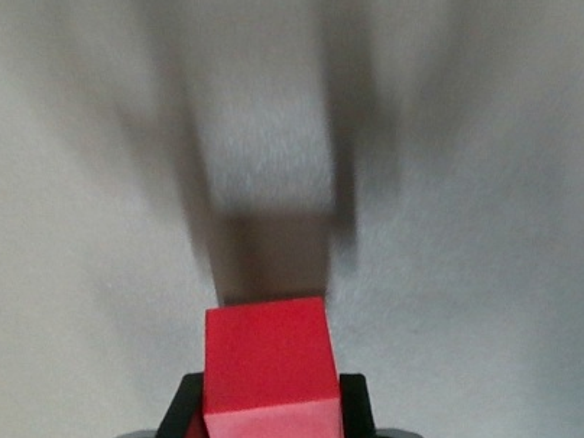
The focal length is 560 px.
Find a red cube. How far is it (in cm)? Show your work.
Pixel: (269, 389)
Edges: (202, 396), (337, 381)
Size in the image = sqrt((337 - 202)^2 + (396 - 381)^2) = 136 px
Real size ≈ 3.5 cm
Distance from the camera = focal length * real size / size in the image = 560 * 3.5 / 136 = 14.4 cm
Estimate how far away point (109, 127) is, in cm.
15.5
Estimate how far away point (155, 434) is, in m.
0.126
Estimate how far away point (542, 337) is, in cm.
20.7
